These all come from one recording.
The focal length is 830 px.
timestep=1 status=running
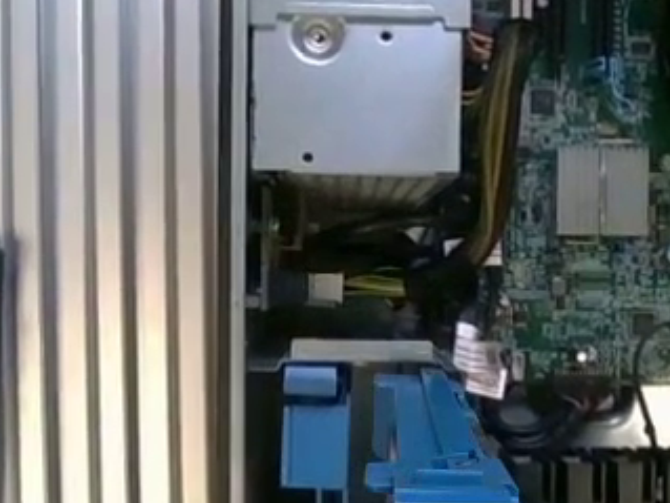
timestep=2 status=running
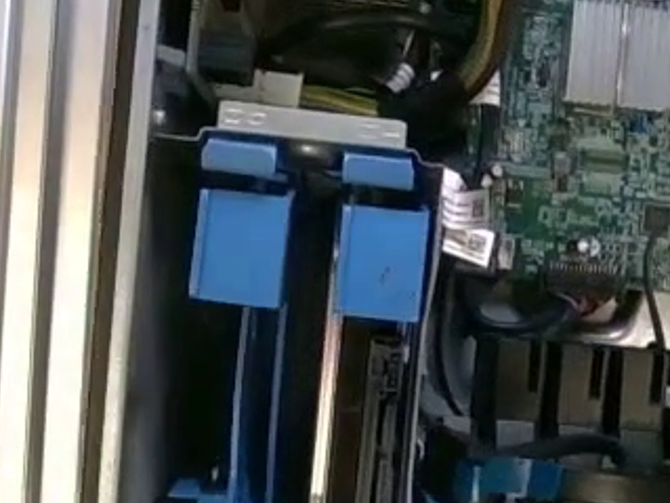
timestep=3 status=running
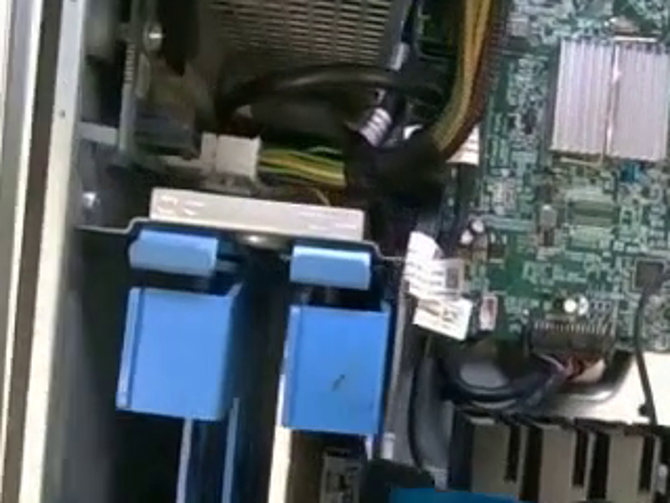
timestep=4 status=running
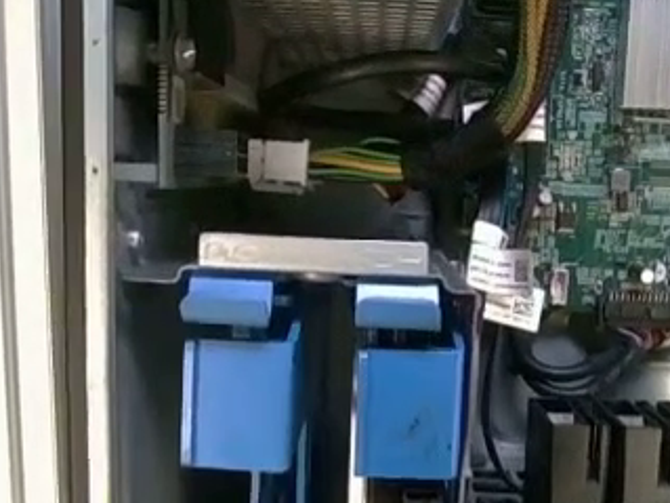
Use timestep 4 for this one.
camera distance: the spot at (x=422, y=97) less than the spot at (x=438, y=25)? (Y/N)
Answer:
N.
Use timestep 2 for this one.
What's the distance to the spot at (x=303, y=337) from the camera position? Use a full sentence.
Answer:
The depth of the spot at (x=303, y=337) is 23.8 centimeters.
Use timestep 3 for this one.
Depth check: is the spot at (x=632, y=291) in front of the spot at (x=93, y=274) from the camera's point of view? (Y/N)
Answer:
N.
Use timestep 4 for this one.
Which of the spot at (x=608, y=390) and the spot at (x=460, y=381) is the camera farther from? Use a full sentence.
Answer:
Checking the spot at (x=608, y=390) against the spot at (x=460, y=381), the farther from the camera turns out to be the spot at (x=608, y=390).
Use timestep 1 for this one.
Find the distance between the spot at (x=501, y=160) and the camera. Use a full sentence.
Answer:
The camera sees the spot at (x=501, y=160) at a depth of 31.8 centimeters.
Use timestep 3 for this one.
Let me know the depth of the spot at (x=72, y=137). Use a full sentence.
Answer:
The distance between the lens and the spot at (x=72, y=137) is 16.3 centimeters.
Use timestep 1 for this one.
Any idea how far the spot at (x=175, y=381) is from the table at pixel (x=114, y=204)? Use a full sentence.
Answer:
From the spot at (x=175, y=381) to the table at pixel (x=114, y=204) it is 9.4 centimeters.
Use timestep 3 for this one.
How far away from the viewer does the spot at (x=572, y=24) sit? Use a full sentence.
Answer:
In camera coordinates, the spot at (x=572, y=24) has a depth of 31.7 centimeters.
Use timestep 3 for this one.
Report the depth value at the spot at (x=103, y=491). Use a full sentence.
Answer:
The spot at (x=103, y=491) lies at roughly 20.8 centimeters from the camera.
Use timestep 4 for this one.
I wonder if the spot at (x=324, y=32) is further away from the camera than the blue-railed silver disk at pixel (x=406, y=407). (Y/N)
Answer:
Y.
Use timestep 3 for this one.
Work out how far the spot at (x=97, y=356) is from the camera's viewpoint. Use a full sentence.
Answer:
The spot at (x=97, y=356) sits 18.9 centimeters from the camera.
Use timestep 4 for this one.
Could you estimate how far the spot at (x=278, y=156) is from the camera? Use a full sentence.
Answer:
The spot at (x=278, y=156) lies at roughly 21.4 centimeters from the camera.
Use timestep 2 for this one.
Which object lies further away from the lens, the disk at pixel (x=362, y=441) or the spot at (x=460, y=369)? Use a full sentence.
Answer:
Of the pair the disk at pixel (x=362, y=441) and the spot at (x=460, y=369), the one farther out is the spot at (x=460, y=369).
